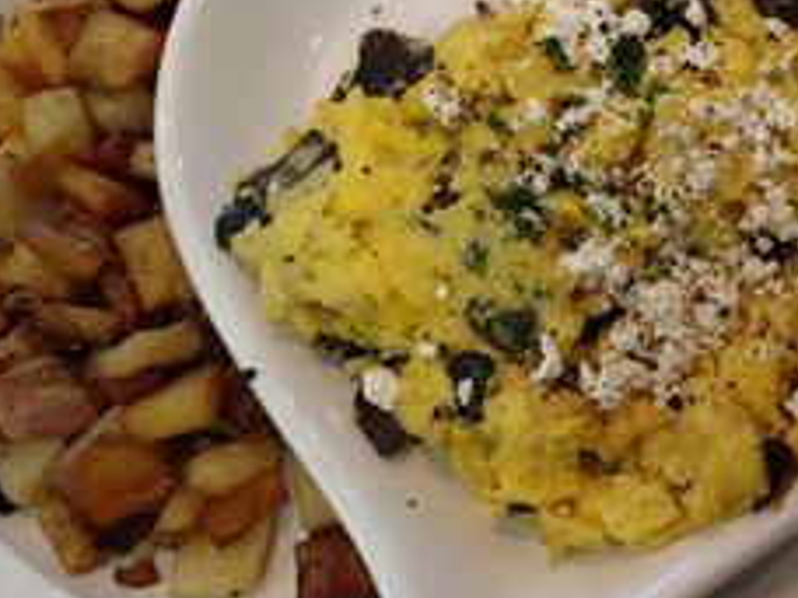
Operator: Give the true size of the diced potato located at (113, 477) along its longest axis. Answer in a sentence.
Robot: The actual length of the diced potato located at (113, 477) is close to 2.9 cm.
Operator: How wide must the gripper open to fit around the diced potato located at (113, 477)? Answer in a sentence.
Robot: The physical width of the diced potato located at (113, 477) comes out to 1.9 cm.
Operator: From where this photo was taken, how far away is the scrambled egg? Answer in a sentence.
Robot: The scrambled egg appears at a camera distance of 50.7 cm.
Operator: Could you tell me how far apart the scrambled egg located at (642, 194) and the diced potato located at (113, 477) really are? Answer in a sentence.
Robot: The real-world distance between the scrambled egg located at (642, 194) and the diced potato located at (113, 477) is approximately 14.3 cm.
Operator: Please report the distance between the lens and the diced potato located at (113, 477). Answer in a sentence.
Robot: The camera sees the diced potato located at (113, 477) at a depth of 55.4 cm.
